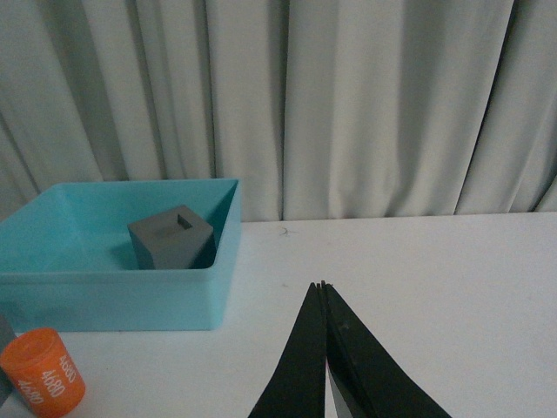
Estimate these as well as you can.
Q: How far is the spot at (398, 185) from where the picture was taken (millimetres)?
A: ~641 mm.
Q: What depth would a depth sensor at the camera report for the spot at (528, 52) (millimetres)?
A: ~503 mm.
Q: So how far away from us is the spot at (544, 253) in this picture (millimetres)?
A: ~552 mm.
